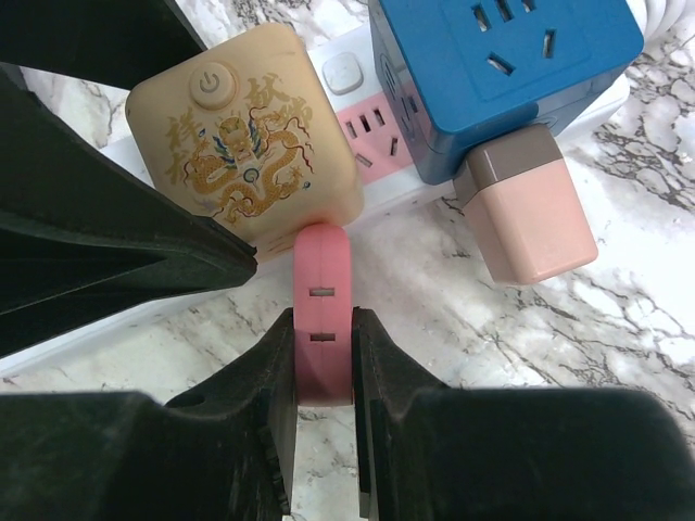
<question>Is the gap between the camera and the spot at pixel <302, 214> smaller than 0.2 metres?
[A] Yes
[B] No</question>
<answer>A</answer>
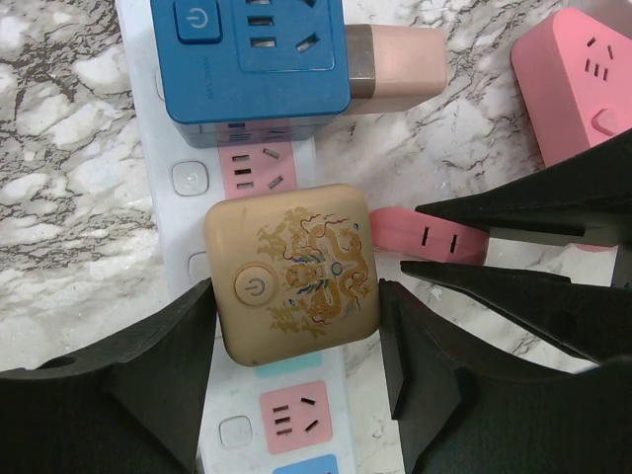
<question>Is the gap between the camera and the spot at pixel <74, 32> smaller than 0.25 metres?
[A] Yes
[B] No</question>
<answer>A</answer>
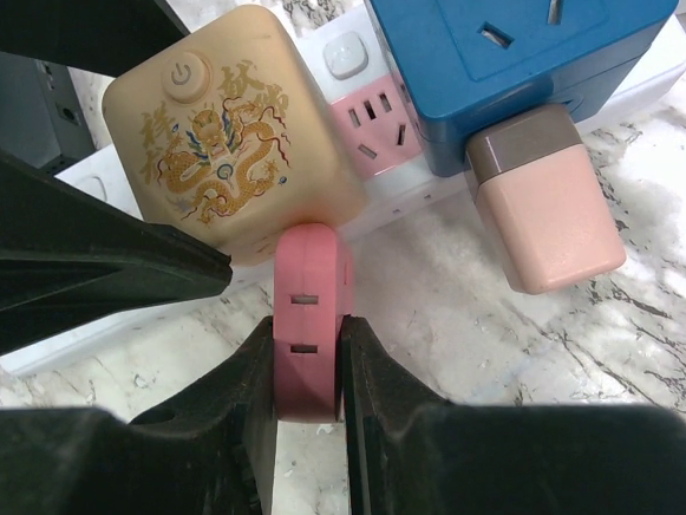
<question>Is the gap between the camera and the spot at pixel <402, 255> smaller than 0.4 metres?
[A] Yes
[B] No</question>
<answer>A</answer>
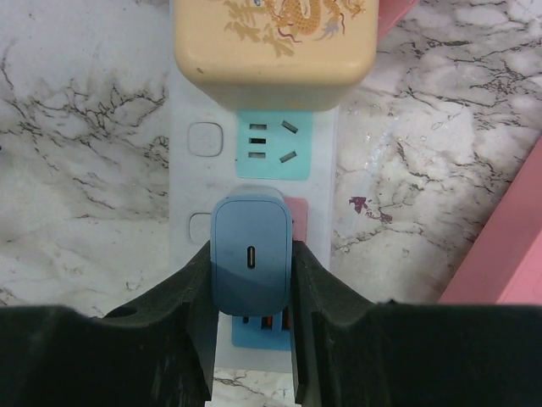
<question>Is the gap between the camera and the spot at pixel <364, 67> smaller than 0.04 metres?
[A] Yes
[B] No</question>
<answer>B</answer>
